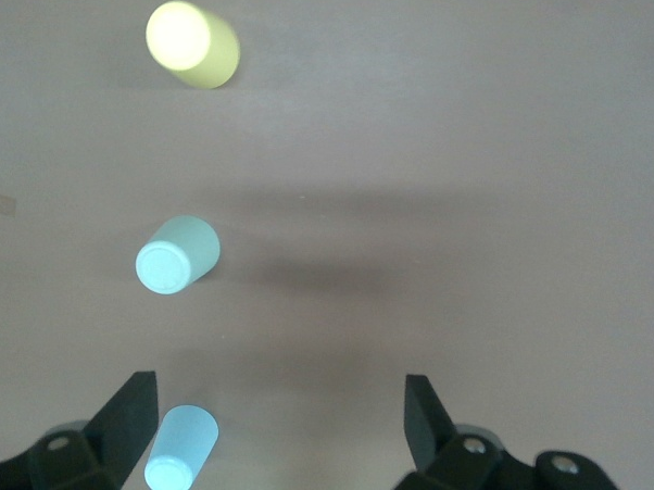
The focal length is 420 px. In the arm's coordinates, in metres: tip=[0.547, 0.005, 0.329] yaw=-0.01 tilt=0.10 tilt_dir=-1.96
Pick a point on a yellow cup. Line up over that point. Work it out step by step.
Yellow cup: pixel (191, 41)
Where the gripper would land: (311, 222)
Offset right in the picture ≈ -0.099 m
Offset up in the picture ≈ 0.179 m
Picture right, in the arm's axes = (cos(yaw), sin(yaw)) = (cos(-0.01), sin(-0.01)) = (1.000, -0.010)
Picture up, in the arm's axes = (-sin(yaw), cos(yaw)) = (0.010, 1.000)
Move = offset right * picture right + offset up * picture up = -0.099 * (1.000, -0.010) + 0.179 * (0.010, 1.000) = (-0.097, 0.180) m
Goal = tip + move = (0.547, 0.005) + (-0.097, 0.180) = (0.450, 0.185) m
Distance to move = sqrt((-0.097)^2 + 0.180^2) = 0.204 m
Already lined up (within 0.02 m)? 0.204 >= 0.02, so no
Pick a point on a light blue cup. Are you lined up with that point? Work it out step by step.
Light blue cup: pixel (184, 250)
Where the gripper would land: (311, 222)
Offset right in the picture ≈ -0.125 m
Offset up in the picture ≈ -0.012 m
Picture right, in the arm's axes = (cos(yaw), sin(yaw)) = (cos(-0.01), sin(-0.01)) = (1.000, -0.010)
Picture up, in the arm's axes = (-sin(yaw), cos(yaw)) = (0.010, 1.000)
Move = offset right * picture right + offset up * picture up = -0.125 * (1.000, -0.010) + (-0.012) * (0.010, 1.000) = (-0.125, -0.011) m
Goal = tip + move = (0.547, 0.005) + (-0.125, -0.011) = (0.422, -0.006) m
Distance to move = sqrt((-0.125)^2 + (-0.011)^2) = 0.125 m
Lined up (within 0.02 m)? 0.125 >= 0.02, so no
